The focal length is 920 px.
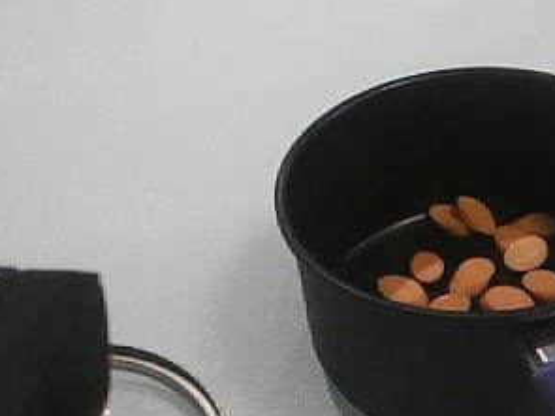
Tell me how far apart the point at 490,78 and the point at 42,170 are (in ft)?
0.962

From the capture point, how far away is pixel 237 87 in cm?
63.4

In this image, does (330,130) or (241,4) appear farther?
(241,4)

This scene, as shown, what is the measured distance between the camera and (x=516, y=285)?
17.13 inches

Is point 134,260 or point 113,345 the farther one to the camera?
point 134,260

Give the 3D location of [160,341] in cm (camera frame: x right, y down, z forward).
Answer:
(-5.4, 6.3, 45.6)

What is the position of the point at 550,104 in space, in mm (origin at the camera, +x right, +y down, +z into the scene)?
(129, -48, 423)

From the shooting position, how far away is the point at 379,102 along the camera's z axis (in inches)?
17.38

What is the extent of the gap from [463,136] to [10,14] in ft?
1.512

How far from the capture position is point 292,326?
0.448 m

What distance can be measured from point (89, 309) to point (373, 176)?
0.364 metres

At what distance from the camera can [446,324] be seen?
0.321 m

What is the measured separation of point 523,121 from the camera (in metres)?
0.436

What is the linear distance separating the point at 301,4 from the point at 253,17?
0.132 feet

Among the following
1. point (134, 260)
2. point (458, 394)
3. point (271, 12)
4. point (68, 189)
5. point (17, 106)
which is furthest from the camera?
point (271, 12)

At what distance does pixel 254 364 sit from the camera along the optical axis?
434 mm

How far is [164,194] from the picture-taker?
21.56 inches

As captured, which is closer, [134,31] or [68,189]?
[68,189]

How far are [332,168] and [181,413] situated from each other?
12.7 centimetres

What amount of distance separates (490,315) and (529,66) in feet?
1.072

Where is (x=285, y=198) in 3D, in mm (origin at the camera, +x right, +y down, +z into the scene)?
(3, -4, 383)

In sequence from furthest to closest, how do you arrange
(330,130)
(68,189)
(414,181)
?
1. (68,189)
2. (414,181)
3. (330,130)

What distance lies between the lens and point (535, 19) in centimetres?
64.7
